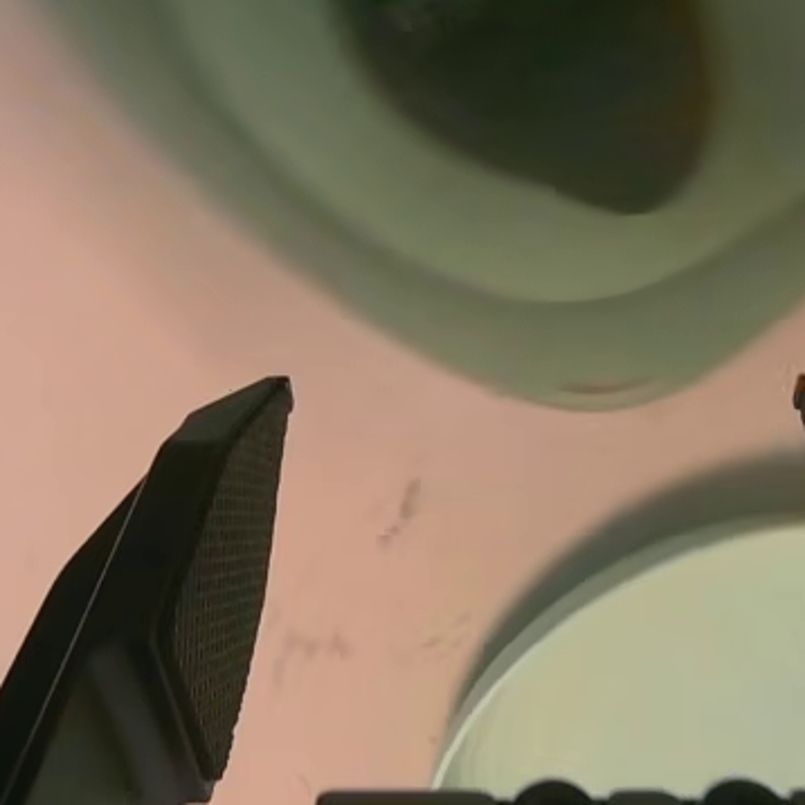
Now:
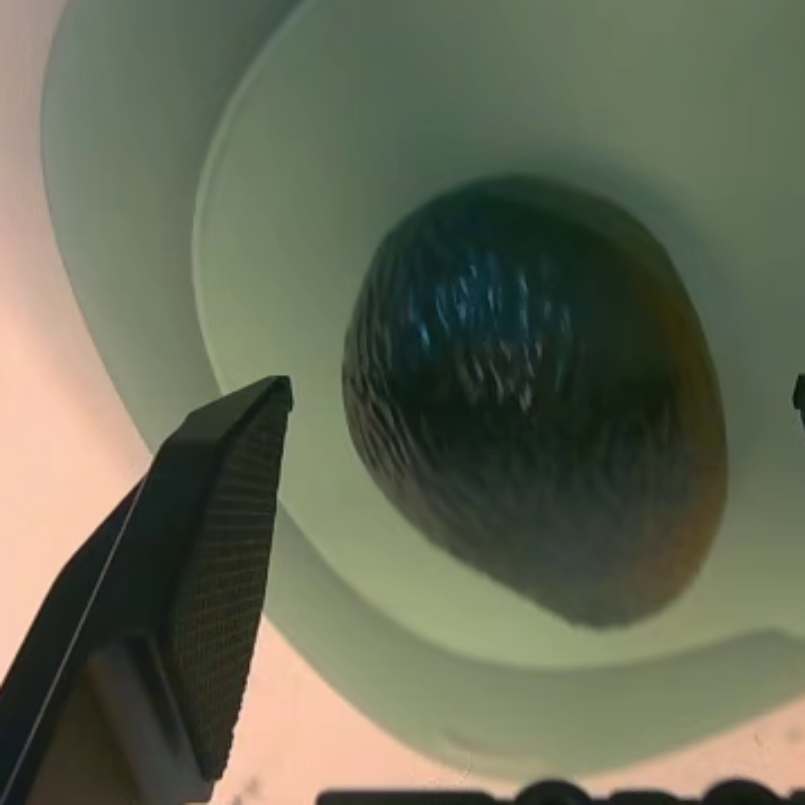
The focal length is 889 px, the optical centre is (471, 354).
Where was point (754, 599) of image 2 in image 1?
[791, 163]
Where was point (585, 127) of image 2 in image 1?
out of view
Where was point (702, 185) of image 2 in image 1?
out of view
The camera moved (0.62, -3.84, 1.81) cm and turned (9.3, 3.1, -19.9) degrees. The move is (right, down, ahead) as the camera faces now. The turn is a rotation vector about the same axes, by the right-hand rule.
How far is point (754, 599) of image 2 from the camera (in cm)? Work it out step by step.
Same point in image 1: (791, 163)
Lens distortion: small
Corrected for the turn = (791, 163) rotated by (-9.3, -3.1, 19.9) degrees = (755, 417)
Disparity in y = 417 - 599 = -182 px
Pixels from centre = 417 - 354 = 63 px
Depth = (focal length × move down - pixels from centre × move ahead) / disparity = (889 × (-3.84) - 63 × 1.81) / (-182) = (-3413.76 - 114.03) / (-182) = -3527.79 / (-182) = 19.4 cm
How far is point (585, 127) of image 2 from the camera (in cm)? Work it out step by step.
Same point in image 1: out of view, so can't triangulate
Estimated depth ≈ 15.5 cm
